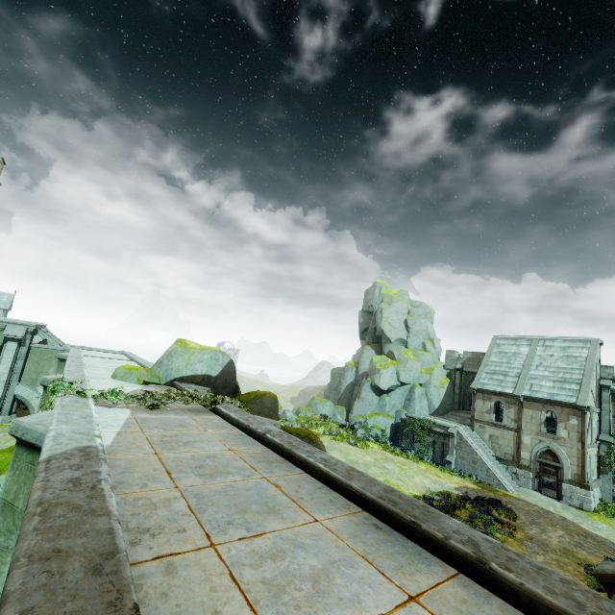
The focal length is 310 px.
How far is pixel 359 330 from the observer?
166ft

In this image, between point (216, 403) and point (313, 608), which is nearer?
point (313, 608)

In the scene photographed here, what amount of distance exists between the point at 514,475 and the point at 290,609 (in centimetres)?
3215

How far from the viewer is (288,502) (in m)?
4.04

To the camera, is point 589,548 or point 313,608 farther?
point 589,548

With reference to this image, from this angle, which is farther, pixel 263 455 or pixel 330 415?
pixel 330 415

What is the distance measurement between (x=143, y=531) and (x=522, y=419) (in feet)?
106

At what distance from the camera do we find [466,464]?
1069 inches

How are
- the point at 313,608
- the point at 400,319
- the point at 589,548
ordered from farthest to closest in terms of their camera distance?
the point at 400,319, the point at 589,548, the point at 313,608

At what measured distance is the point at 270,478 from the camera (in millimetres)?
4730

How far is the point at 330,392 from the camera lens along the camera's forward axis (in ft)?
208

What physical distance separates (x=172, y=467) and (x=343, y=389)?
4013 cm

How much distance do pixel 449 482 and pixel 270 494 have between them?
85.0 feet

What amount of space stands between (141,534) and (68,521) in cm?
66

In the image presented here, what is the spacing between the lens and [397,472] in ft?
77.6

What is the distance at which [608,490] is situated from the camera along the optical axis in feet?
80.4

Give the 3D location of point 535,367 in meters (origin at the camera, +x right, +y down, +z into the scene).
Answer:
(21.13, 5.56, 28.47)

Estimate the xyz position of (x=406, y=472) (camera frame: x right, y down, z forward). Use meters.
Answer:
(7.87, 13.05, 24.34)

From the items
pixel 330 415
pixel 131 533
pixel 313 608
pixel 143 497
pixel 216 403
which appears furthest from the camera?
pixel 330 415

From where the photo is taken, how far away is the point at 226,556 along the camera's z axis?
2793 millimetres

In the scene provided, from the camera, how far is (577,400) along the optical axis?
24.3m

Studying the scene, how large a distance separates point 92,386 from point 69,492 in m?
8.13

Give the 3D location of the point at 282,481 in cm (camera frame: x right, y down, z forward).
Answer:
(-39, 264, 465)
